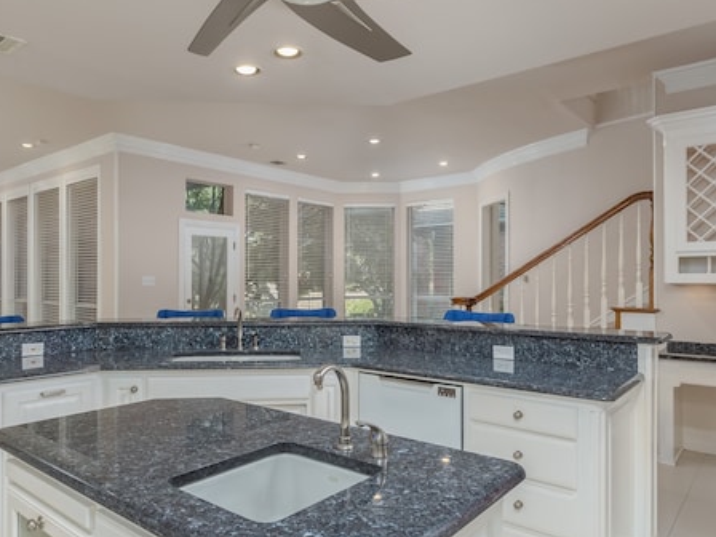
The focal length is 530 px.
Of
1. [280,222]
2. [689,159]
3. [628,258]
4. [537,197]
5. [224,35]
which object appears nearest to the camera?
[224,35]

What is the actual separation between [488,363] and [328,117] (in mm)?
2975

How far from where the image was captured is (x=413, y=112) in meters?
4.79

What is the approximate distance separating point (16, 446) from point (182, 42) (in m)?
2.28

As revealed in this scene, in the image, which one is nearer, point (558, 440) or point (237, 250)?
point (558, 440)

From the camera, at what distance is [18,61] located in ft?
9.72

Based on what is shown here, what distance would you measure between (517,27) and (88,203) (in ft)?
16.7

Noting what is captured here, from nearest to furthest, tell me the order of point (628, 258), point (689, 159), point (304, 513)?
point (304, 513) → point (689, 159) → point (628, 258)

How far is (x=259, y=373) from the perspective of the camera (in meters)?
2.72

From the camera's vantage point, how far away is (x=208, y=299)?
635 cm

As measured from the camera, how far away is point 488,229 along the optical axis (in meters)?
7.23

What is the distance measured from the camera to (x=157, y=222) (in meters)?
5.77

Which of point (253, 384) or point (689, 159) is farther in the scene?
point (689, 159)

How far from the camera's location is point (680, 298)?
3925mm

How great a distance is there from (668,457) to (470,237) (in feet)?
13.5

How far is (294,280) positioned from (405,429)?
5.05 metres

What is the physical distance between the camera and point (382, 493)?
3.44ft

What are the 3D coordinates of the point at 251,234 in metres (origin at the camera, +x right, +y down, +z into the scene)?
(-1.43, -0.46, 6.95)

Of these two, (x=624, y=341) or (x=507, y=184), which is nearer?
(x=624, y=341)

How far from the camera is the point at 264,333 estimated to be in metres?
3.35

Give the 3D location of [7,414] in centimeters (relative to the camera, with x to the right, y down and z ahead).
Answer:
(-158, 66, 225)

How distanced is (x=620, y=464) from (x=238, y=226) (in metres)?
5.26

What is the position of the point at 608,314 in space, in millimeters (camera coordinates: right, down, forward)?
(2074, 384, 4551)
